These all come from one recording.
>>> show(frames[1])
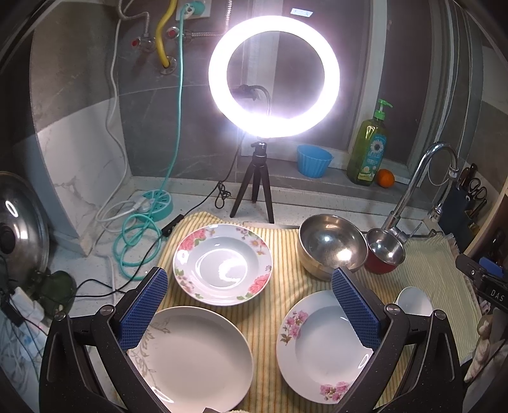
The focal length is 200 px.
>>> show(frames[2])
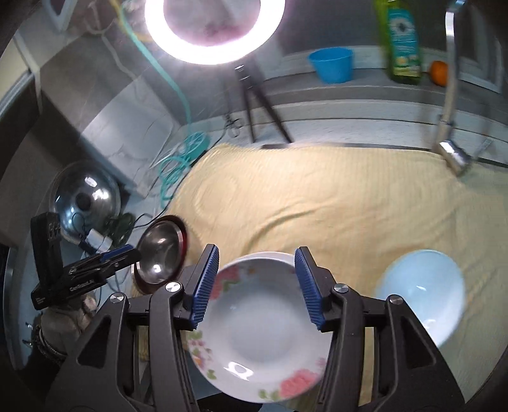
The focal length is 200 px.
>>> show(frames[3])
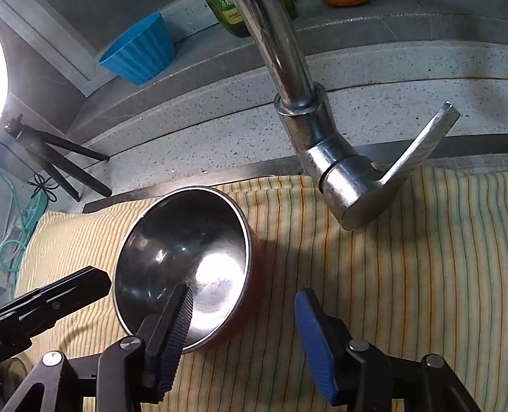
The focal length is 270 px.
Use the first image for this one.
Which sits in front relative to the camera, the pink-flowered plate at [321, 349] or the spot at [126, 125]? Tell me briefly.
the pink-flowered plate at [321, 349]
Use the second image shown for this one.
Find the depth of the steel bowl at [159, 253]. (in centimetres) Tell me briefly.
The camera is 29.5 cm from the steel bowl at [159, 253].
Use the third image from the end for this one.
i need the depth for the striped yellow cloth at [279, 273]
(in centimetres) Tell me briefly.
Looks like 35.3 cm.
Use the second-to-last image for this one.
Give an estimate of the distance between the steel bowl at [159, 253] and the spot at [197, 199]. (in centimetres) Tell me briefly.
Somewhere around 15.5 cm.
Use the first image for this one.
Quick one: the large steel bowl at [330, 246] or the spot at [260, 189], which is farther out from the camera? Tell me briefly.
Probably the spot at [260, 189].
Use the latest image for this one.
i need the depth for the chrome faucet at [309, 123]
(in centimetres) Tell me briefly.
It's roughly 16.1 cm from the lens.
